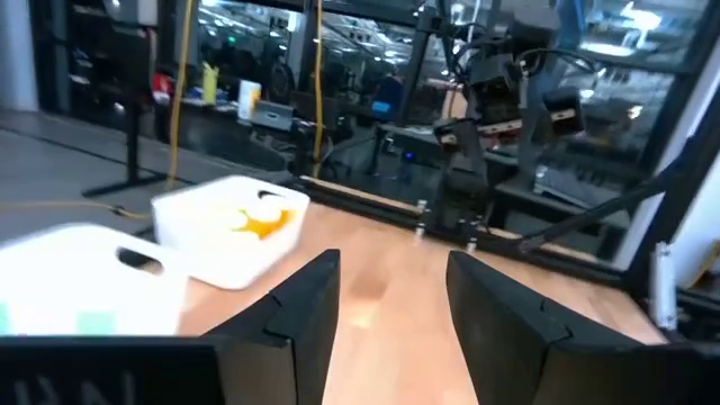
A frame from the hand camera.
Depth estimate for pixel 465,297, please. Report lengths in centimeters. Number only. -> 8.8
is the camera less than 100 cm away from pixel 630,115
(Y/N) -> N.
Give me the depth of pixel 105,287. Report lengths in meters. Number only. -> 0.378
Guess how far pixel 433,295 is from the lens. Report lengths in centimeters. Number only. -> 52.7
